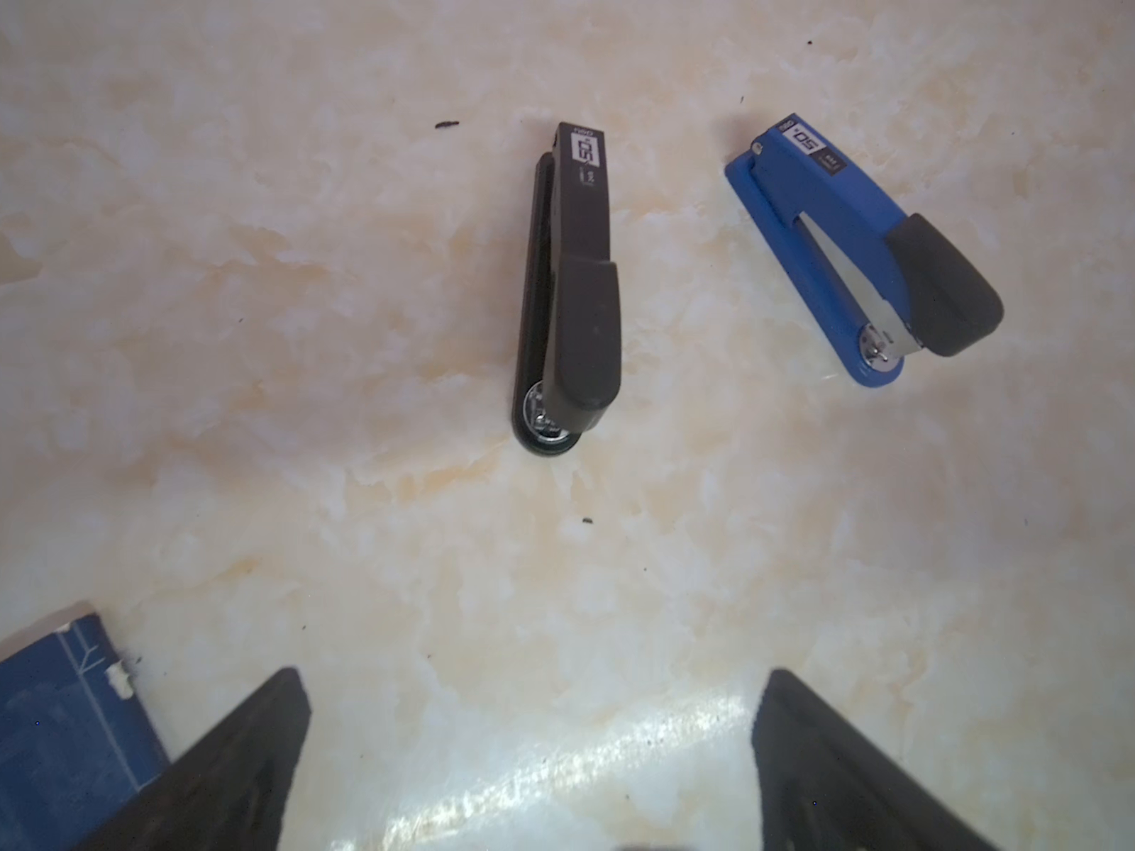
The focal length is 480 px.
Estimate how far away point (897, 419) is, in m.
0.285
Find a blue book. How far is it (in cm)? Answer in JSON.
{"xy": [15, 764], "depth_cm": 18.2}
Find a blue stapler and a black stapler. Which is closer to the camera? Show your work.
Blue stapler: pixel (899, 296), depth ≈ 24.1 cm
Black stapler: pixel (568, 374), depth ≈ 18.0 cm
Compare the depths: 18.0 < 24.1
Closer to the camera: black stapler
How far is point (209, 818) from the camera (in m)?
0.067
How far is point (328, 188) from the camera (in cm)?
24.3
